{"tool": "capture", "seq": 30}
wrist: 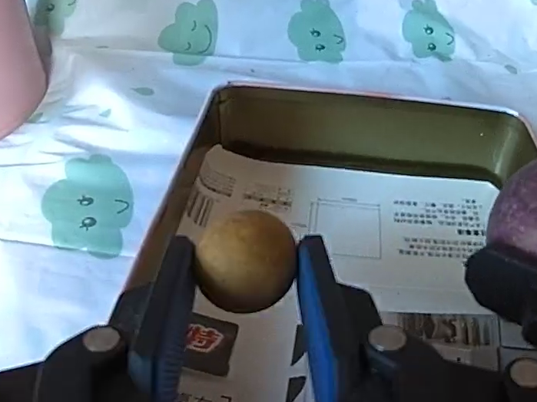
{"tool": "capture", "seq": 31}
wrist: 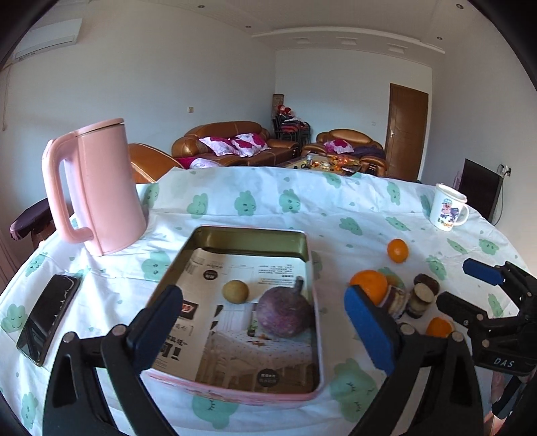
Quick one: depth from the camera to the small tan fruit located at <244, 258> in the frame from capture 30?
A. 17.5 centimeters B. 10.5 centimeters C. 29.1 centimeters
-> B
